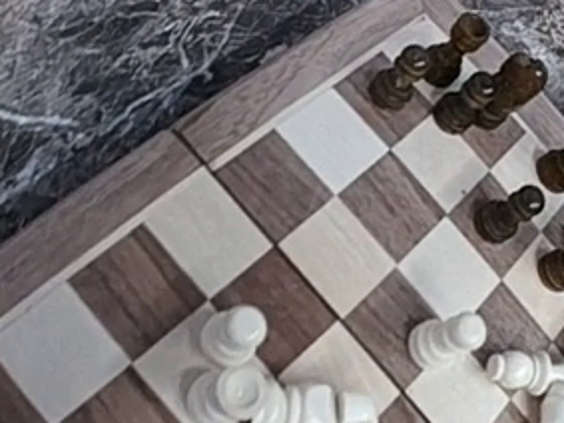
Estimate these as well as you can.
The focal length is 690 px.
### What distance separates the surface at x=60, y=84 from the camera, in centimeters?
24.0 centimeters.

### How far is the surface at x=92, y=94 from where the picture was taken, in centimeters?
24.3 centimeters.

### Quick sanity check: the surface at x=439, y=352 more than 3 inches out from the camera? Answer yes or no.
Yes.

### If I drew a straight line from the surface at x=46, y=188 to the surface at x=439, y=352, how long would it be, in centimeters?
14.0 centimeters.

